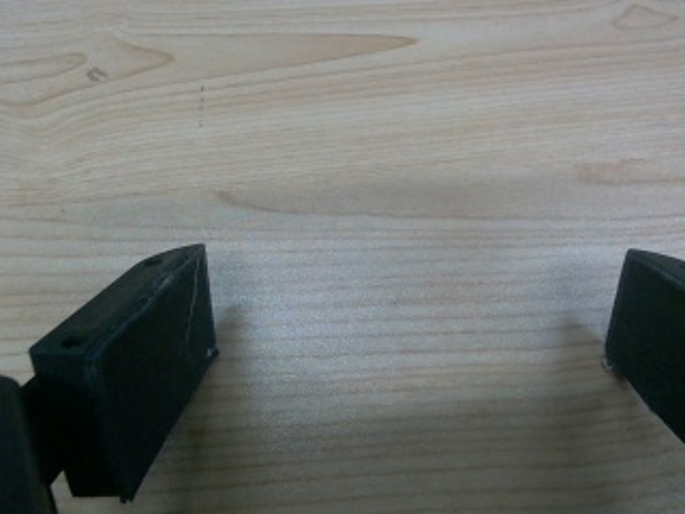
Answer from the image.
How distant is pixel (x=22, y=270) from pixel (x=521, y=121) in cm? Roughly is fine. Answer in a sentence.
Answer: The distance of pixel (x=521, y=121) from pixel (x=22, y=270) is about 13cm.
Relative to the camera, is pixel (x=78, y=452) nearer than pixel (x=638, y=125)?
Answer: Yes
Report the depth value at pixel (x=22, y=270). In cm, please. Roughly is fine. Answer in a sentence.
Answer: The z-distance from the camera to pixel (x=22, y=270) is 11cm.
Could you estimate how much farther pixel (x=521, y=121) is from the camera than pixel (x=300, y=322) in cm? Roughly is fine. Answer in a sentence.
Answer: The difference in camera distance, pixel (x=521, y=121) minus pixel (x=300, y=322), is 2cm.
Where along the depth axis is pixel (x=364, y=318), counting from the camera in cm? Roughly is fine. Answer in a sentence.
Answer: Pixel (x=364, y=318) lies at roughly 10cm from the camera.
